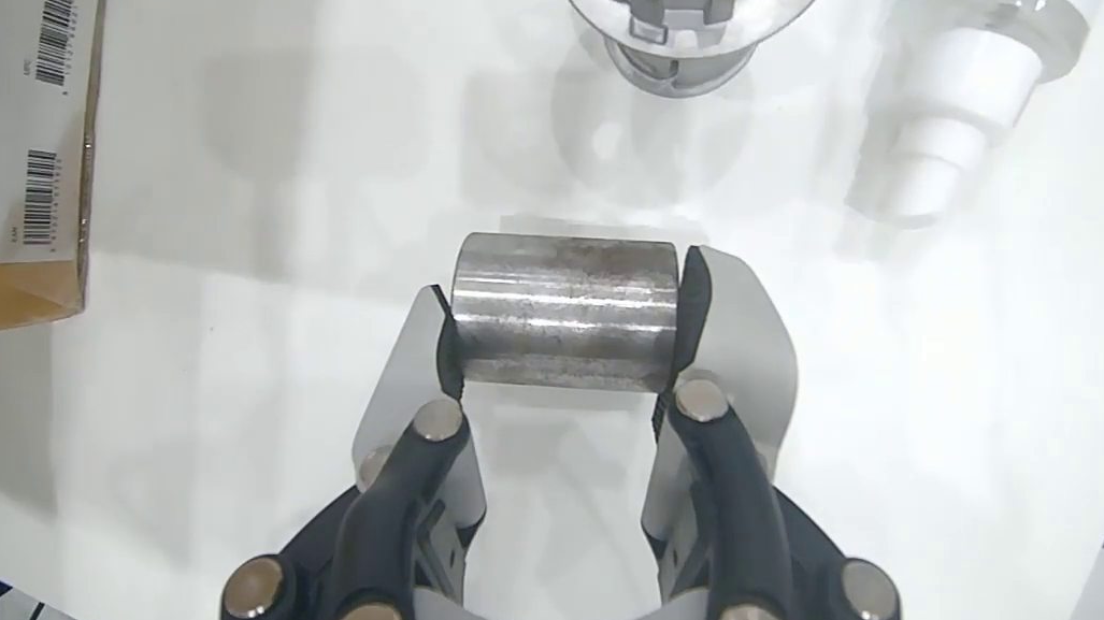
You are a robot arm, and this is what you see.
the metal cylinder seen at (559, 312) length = 4.8cm
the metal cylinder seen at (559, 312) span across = 3.3cm
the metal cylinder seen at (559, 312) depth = 11.1cm
